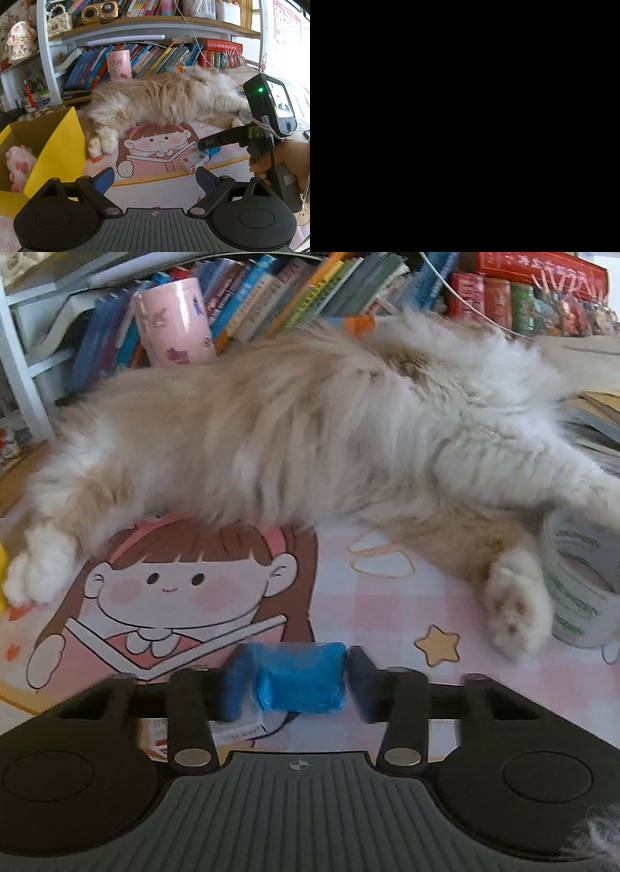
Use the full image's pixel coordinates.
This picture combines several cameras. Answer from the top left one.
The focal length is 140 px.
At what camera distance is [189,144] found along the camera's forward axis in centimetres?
32.1

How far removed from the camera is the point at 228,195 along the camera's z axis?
0.076m

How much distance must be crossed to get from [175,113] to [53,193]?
33.2cm

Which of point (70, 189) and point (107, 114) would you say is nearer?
point (70, 189)

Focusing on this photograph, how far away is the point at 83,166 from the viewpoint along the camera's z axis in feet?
0.885

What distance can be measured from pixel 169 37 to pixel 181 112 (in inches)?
16.11

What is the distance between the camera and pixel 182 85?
368mm

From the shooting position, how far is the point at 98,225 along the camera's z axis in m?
0.049

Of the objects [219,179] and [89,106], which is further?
[89,106]

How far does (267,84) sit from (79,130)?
0.339 metres

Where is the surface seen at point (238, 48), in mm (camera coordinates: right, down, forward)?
(401, -411, 529)

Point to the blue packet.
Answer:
(214, 149)

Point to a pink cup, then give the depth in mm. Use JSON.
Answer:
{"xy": [119, 63], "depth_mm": 446}

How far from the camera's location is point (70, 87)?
0.514 m

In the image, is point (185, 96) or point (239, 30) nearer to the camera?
point (185, 96)

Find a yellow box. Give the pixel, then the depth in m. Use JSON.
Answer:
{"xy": [58, 143], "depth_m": 0.186}

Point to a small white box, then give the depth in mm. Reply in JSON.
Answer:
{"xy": [193, 160], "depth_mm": 260}

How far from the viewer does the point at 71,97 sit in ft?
1.688

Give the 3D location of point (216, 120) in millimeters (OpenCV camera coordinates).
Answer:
(168, -35, 376)

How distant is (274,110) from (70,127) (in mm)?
320

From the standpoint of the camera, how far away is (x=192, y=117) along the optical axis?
0.382 m

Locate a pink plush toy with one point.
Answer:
[17, 166]

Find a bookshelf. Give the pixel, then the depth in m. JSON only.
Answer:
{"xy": [155, 56], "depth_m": 0.525}
